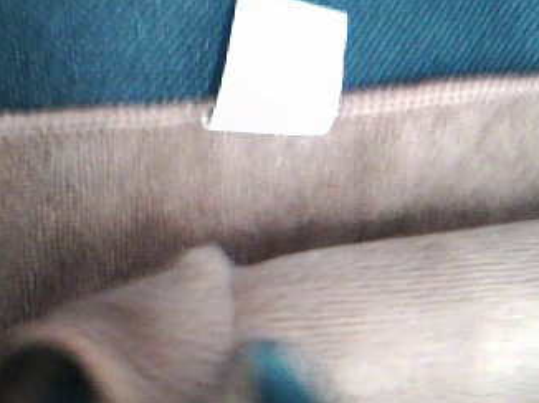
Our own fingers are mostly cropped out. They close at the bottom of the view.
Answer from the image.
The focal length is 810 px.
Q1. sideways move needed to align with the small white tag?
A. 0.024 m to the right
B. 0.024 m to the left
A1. A

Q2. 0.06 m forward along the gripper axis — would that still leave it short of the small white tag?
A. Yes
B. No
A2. A

